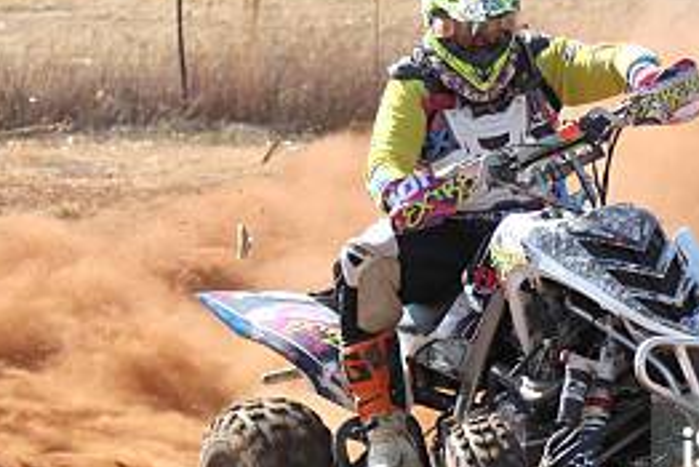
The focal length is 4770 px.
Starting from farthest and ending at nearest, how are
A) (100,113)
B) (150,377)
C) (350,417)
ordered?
(100,113) > (150,377) > (350,417)

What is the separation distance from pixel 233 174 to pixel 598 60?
73.5ft

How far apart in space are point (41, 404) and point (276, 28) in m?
35.4

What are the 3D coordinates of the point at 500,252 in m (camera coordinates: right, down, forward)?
(0.50, 0.06, 15.74)

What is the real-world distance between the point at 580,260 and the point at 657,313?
319mm

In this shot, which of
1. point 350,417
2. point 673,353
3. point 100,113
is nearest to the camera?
point 673,353

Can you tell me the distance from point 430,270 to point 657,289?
5.21ft

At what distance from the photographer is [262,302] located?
61.8 feet

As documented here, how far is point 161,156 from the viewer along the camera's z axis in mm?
43684

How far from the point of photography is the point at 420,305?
1683 cm

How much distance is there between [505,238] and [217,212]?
15414 mm

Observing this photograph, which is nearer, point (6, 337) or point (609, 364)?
point (609, 364)

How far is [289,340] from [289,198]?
12.9 m

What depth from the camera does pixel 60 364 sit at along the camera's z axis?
79.2 feet

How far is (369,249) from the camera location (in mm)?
16413

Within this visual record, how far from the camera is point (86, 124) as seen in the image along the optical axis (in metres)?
47.8

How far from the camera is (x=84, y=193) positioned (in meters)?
37.3

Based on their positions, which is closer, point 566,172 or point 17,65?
point 566,172

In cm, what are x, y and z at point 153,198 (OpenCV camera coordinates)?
(-150, -27, 3660)

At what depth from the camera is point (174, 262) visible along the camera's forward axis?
93.6ft

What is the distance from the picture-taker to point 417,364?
17.0 meters

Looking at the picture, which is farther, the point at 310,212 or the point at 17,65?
the point at 17,65

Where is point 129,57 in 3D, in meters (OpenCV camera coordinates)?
(-2.39, -1.91, 51.94)
